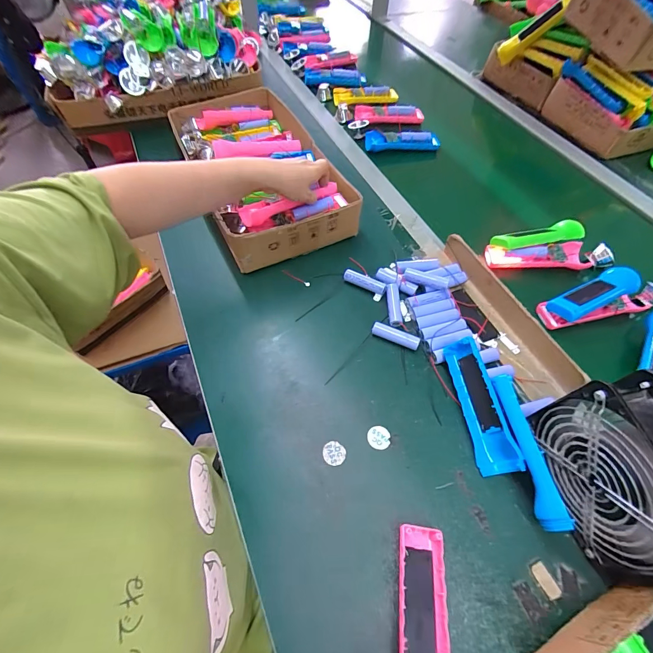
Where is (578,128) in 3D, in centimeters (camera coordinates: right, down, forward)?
(56.7, -44.5, 76.6)

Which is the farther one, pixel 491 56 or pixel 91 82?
pixel 491 56

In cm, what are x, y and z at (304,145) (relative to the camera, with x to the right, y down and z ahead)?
(-4.4, -35.9, 67.6)

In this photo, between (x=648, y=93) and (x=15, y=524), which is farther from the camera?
(x=648, y=93)

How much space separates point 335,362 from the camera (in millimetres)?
466

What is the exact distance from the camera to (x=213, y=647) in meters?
0.220

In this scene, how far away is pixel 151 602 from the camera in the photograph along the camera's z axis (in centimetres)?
19.3

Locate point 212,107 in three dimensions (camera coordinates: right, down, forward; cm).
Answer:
(-23.2, -44.6, 69.4)

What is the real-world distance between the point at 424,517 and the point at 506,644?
11.9cm

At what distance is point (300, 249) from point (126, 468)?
40.9 cm

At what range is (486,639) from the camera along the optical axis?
1.041ft

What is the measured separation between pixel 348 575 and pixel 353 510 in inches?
2.29

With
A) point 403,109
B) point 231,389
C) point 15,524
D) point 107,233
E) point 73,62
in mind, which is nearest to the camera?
point 15,524

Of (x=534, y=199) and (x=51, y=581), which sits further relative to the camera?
(x=534, y=199)

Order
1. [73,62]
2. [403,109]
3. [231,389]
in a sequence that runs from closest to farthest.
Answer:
[231,389] → [73,62] → [403,109]

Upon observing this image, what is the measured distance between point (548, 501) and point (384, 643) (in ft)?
0.671

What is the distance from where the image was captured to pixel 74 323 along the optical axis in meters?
0.303

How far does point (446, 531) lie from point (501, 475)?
0.090 meters

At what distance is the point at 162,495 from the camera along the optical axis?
0.222 metres

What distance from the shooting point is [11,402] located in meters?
0.180

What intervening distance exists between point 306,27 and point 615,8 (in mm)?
788

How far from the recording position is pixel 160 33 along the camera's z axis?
66.7cm

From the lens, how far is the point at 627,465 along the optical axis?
11.34 inches
